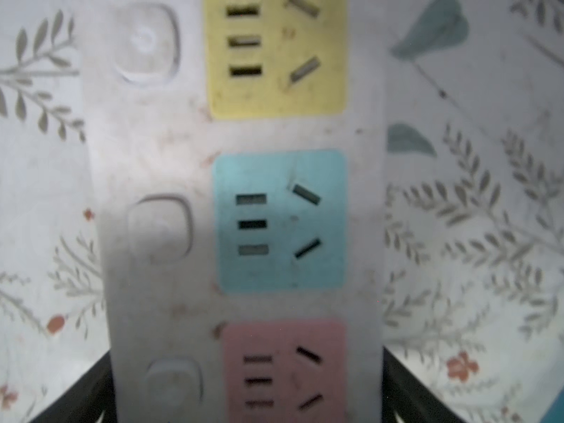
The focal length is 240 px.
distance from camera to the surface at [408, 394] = 0.071 metres
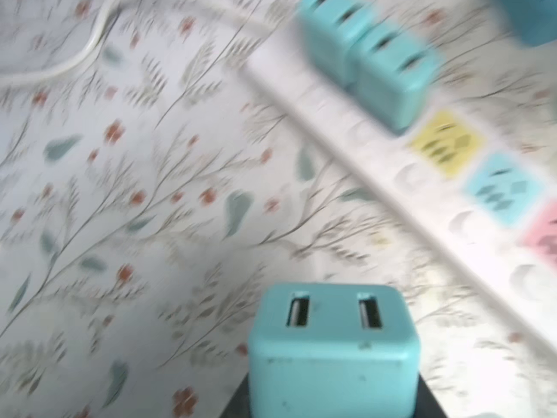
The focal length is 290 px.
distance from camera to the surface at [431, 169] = 0.166 metres
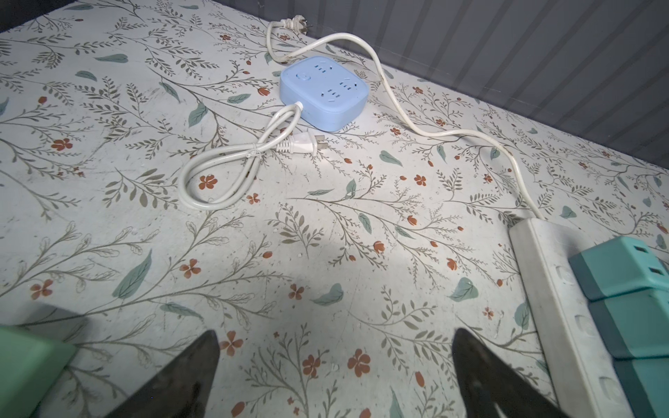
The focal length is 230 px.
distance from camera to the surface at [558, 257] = 0.232 metres
